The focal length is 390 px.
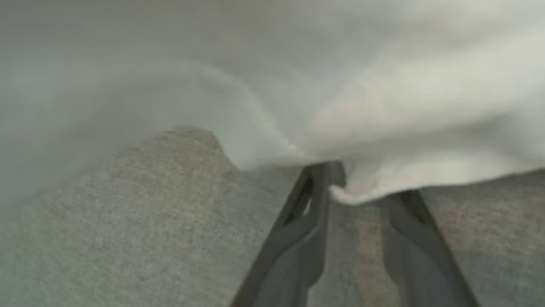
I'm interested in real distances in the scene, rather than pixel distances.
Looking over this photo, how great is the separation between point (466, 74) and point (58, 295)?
167mm

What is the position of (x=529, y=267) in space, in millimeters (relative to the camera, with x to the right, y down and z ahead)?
(56, 26, 79)

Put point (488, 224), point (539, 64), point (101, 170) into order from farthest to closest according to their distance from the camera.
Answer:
point (101, 170) → point (488, 224) → point (539, 64)

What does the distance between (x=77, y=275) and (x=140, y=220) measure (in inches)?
1.54

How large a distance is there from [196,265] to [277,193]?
3.6 centimetres

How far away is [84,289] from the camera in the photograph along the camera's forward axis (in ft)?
0.506

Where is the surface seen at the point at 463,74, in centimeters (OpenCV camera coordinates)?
(2.9, -1.2, 5.6)

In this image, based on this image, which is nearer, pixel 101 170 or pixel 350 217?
pixel 350 217

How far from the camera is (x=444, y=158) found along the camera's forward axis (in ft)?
0.233

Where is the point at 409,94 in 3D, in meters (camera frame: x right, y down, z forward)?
(0.023, -0.010, 0.061)

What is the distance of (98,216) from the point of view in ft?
0.497

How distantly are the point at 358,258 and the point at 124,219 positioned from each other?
85 millimetres

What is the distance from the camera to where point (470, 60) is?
55 millimetres

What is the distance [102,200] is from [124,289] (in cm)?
3.2

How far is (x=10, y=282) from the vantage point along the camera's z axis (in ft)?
0.598

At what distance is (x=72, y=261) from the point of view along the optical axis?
15.8cm

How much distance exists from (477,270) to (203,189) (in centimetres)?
8.2

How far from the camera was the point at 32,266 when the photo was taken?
0.565ft

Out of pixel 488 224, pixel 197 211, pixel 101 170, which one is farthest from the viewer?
pixel 101 170

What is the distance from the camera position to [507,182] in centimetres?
8.2

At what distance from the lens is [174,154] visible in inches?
5.30

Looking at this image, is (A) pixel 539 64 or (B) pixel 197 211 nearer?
(A) pixel 539 64

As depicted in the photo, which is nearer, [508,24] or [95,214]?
[508,24]
